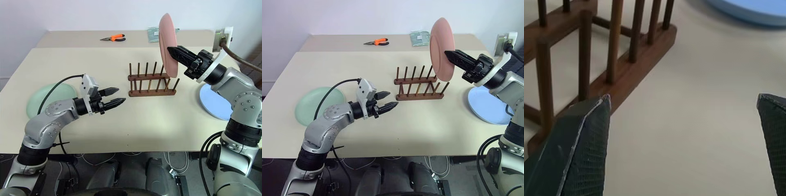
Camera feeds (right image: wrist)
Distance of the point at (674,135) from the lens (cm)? approximately 25.1 cm
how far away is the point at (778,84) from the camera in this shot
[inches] approximately 12.8 in
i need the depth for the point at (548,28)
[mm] approximately 311 mm
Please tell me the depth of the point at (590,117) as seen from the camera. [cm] approximately 8.3 cm
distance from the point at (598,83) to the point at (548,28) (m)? approximately 0.097 m
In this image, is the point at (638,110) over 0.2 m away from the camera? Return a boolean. true
